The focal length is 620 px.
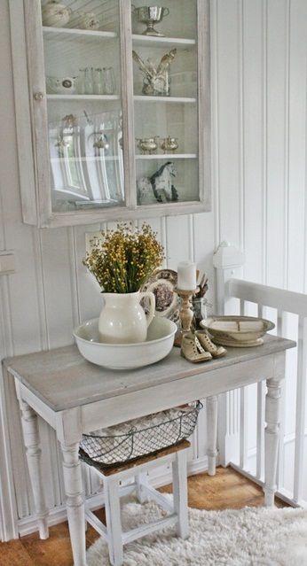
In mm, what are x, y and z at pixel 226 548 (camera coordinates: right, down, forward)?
(258, 937, 2195)

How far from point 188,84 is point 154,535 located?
1.65 metres

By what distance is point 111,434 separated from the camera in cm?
201

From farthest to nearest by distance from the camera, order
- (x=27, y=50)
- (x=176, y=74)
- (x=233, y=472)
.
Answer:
(x=233, y=472) → (x=176, y=74) → (x=27, y=50)

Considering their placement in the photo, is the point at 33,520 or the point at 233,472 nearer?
the point at 33,520

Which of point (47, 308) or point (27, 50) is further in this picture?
point (47, 308)

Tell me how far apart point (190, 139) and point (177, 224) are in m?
0.38

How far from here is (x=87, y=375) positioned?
78.6 inches

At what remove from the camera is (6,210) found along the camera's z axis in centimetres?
210

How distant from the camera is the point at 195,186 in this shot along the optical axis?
7.63 ft

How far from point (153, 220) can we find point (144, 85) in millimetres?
537

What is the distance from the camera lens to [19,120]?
2.01m

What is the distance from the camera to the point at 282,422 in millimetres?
2617

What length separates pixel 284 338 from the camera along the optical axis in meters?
2.31

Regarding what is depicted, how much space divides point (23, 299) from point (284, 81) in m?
1.49

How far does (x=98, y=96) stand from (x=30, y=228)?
503 mm

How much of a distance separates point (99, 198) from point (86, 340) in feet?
1.57

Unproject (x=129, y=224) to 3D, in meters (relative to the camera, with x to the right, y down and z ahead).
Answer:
(-0.09, -0.22, 2.38)

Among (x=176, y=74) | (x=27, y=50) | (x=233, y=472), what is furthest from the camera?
(x=233, y=472)

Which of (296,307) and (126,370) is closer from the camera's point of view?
(126,370)

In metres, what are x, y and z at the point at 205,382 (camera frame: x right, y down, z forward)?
(0.17, 0.33, 2.07)

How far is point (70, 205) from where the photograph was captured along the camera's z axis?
204 centimetres
